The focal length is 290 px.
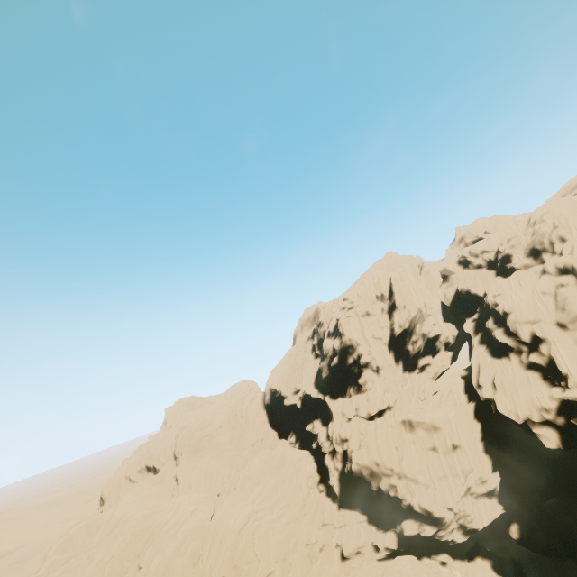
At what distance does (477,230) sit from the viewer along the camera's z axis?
218ft

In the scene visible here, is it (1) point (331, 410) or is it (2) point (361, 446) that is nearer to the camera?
(2) point (361, 446)

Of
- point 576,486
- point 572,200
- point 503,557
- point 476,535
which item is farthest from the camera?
point 572,200

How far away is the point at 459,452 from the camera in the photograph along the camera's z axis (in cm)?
3794

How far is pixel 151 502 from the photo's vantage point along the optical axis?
50156mm

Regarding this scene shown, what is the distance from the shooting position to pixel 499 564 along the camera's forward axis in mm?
35188

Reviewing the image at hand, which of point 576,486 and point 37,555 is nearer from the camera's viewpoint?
point 576,486

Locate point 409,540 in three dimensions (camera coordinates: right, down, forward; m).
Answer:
(16.17, 33.60, 38.47)

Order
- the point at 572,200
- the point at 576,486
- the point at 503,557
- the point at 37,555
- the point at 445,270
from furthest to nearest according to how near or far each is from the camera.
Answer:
the point at 37,555, the point at 445,270, the point at 572,200, the point at 503,557, the point at 576,486

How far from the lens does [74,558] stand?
39.3 m

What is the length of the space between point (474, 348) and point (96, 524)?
211ft

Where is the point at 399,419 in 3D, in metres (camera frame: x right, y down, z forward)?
(15.81, 18.63, 40.97)

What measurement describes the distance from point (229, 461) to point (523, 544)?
4425 cm

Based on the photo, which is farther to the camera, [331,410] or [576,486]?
[331,410]

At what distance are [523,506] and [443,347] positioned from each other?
24461 millimetres

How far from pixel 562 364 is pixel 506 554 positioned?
960 inches

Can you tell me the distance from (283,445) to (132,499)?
94.2ft

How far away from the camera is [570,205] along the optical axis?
46.0 m

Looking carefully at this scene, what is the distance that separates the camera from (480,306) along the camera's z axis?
5134cm

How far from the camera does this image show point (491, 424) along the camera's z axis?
39.2 metres

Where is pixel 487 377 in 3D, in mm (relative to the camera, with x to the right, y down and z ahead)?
(27842, 12438, 40406)

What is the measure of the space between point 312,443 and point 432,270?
142 feet

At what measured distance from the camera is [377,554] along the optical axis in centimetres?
3900
